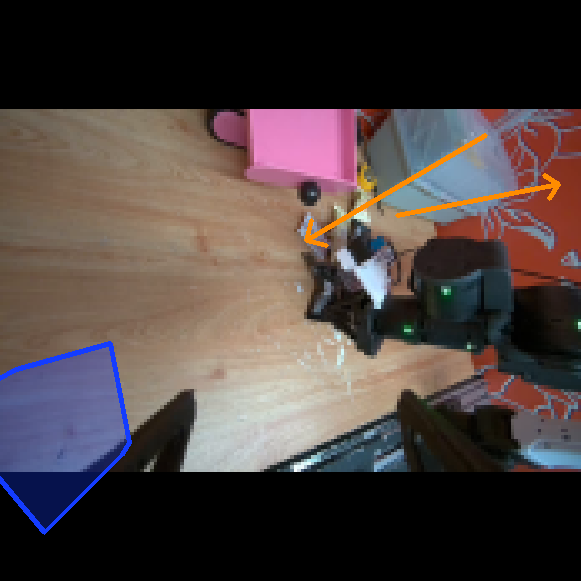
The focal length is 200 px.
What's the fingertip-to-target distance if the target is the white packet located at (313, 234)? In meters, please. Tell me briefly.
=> About 0.319 meters from the white packet located at (313, 234).
